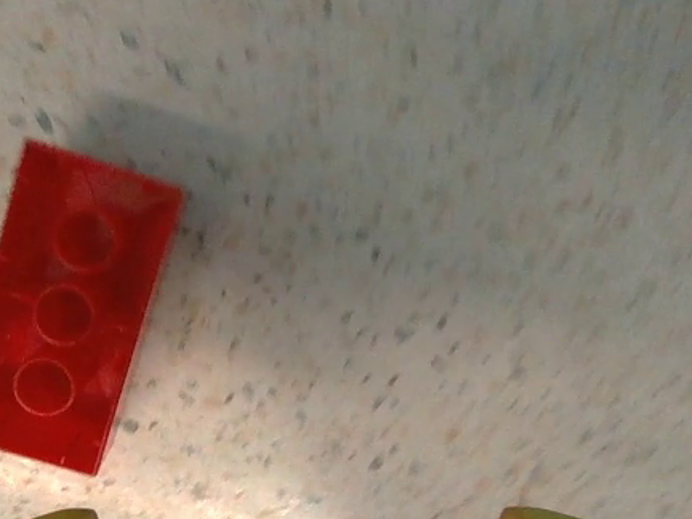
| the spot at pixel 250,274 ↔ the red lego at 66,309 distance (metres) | 0.043 |
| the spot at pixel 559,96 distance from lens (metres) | 0.156 |
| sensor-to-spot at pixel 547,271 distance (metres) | 0.160 |
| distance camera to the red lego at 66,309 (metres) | 0.122 |
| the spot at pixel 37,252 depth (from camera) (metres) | 0.121 |
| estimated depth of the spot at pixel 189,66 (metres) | 0.142 |
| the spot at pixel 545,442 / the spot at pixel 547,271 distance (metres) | 0.045 |
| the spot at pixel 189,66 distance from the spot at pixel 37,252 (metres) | 0.054 |
